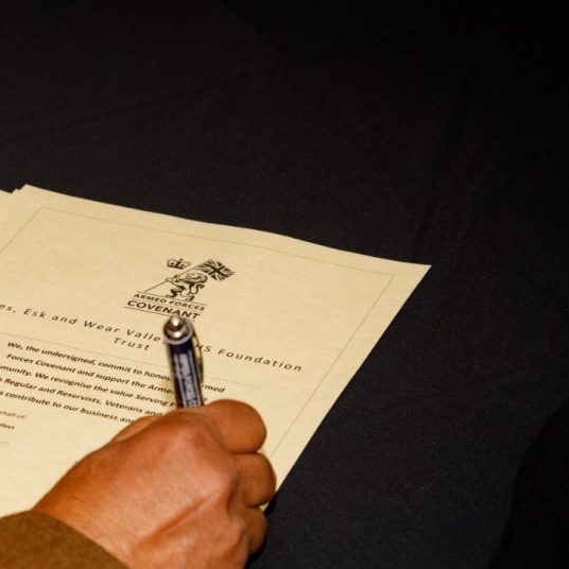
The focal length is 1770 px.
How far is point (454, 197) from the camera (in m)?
0.91
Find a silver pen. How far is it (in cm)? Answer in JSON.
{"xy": [185, 361], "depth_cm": 74.0}
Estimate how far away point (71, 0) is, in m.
1.09
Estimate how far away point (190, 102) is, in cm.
99.9
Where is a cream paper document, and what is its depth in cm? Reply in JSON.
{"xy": [62, 366], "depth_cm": 82.6}
